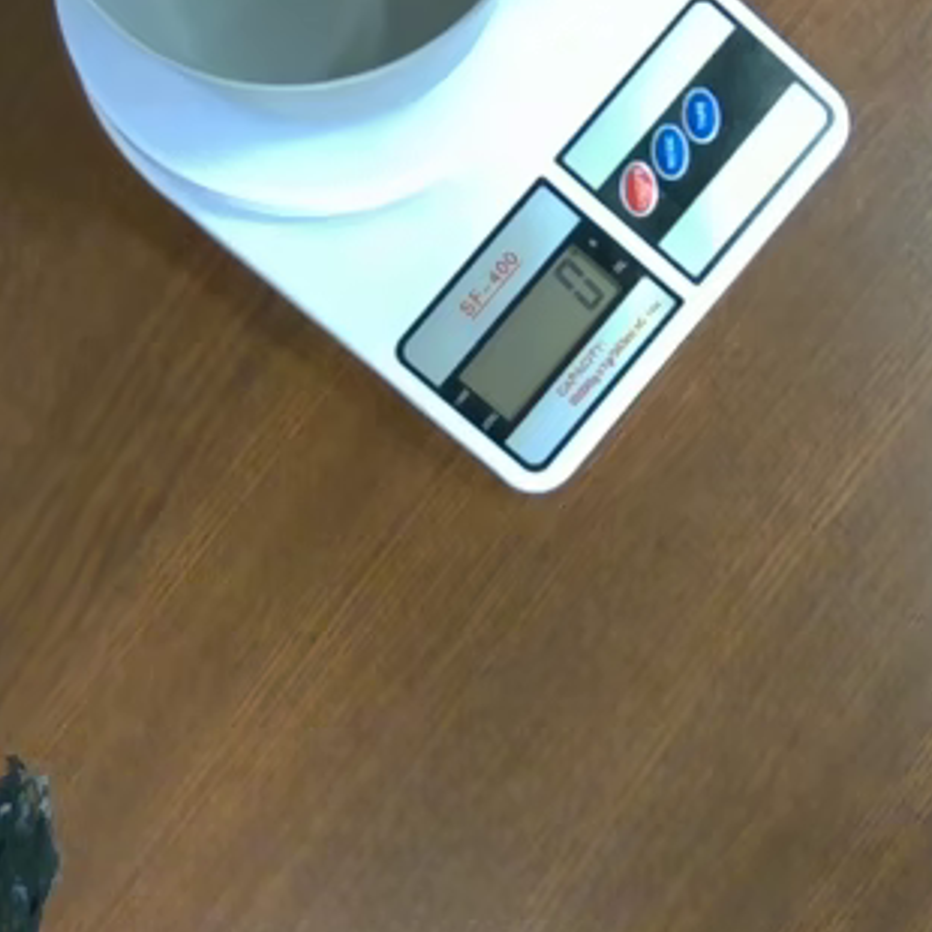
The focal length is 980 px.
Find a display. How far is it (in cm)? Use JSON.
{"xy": [569, 299], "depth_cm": 28.5}
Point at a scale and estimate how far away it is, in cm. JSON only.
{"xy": [509, 226], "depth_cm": 28.2}
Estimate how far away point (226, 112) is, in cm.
26.3
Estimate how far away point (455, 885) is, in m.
0.29
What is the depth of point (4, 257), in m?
0.30
